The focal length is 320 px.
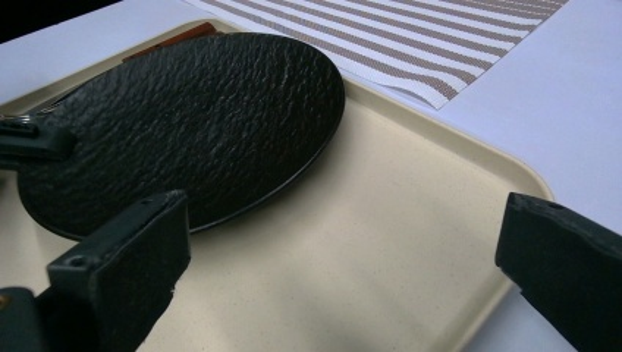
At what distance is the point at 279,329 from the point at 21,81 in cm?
40.1

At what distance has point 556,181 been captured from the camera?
16.7 centimetres

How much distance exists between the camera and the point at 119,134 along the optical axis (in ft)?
0.734

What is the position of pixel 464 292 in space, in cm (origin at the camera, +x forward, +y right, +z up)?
(13.5, 6.5, -5.0)

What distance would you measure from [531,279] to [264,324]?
105mm

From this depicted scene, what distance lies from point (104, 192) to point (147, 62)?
0.425ft

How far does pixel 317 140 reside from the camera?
0.620 ft

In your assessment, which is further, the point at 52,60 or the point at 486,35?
the point at 52,60

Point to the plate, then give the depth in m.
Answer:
(191, 118), 0.227 m

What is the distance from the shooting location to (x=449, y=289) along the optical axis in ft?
0.448

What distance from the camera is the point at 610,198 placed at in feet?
0.511

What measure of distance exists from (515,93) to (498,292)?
0.150 m

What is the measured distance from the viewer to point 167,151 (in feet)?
0.686

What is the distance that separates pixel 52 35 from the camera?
0.424 meters

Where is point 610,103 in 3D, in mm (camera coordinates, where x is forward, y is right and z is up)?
(197, 186, 45)

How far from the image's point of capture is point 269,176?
0.180 metres

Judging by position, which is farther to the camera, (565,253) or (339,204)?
(339,204)

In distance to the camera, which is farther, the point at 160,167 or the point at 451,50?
the point at 451,50

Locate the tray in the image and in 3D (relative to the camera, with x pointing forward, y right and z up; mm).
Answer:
(411,169), at (181, 57, 4)
